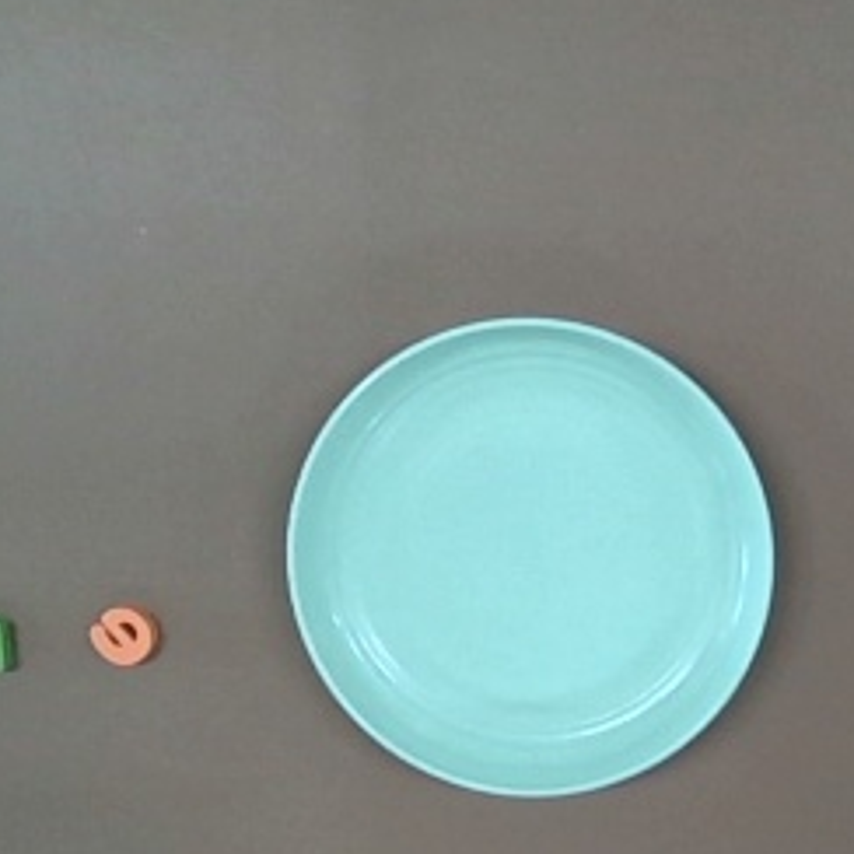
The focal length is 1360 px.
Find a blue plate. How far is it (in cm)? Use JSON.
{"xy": [530, 544], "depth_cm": 57.2}
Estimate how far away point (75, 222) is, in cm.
55.8
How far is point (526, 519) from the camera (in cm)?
56.9
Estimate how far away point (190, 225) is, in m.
0.556
